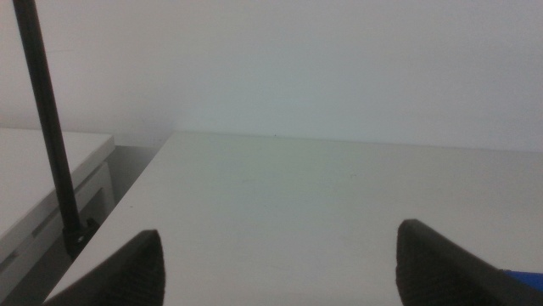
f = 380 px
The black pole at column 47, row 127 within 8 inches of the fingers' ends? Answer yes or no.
no
